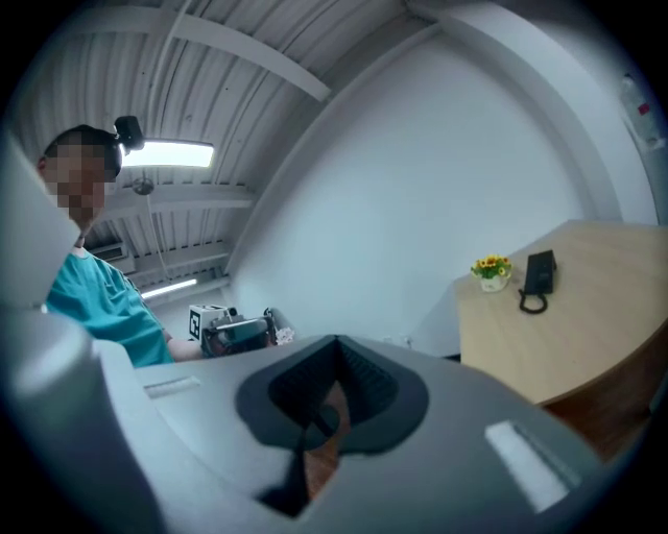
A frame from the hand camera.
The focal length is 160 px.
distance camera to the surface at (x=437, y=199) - 857 millimeters
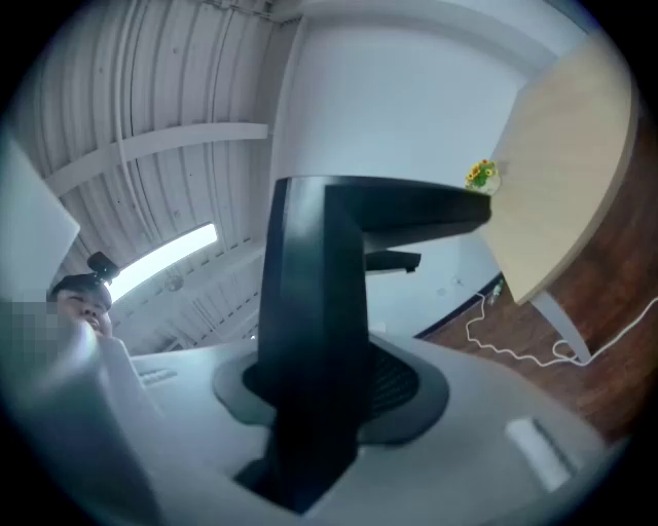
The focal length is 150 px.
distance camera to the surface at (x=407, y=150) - 848 millimeters
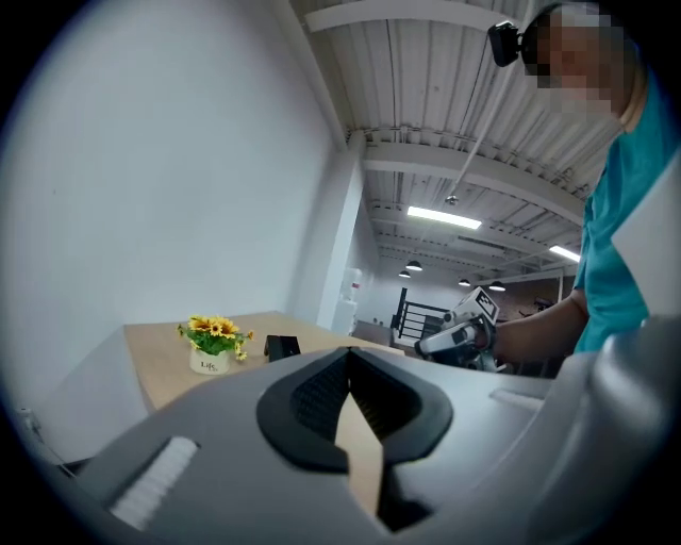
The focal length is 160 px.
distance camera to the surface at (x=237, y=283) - 781 millimeters
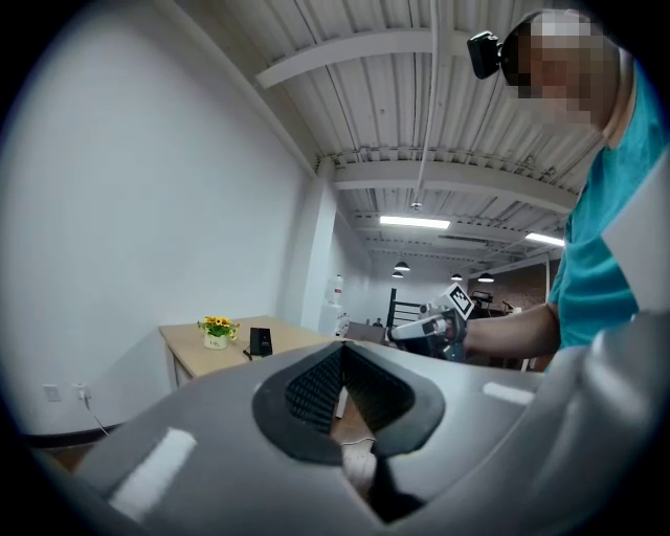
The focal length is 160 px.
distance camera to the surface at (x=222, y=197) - 879 millimeters
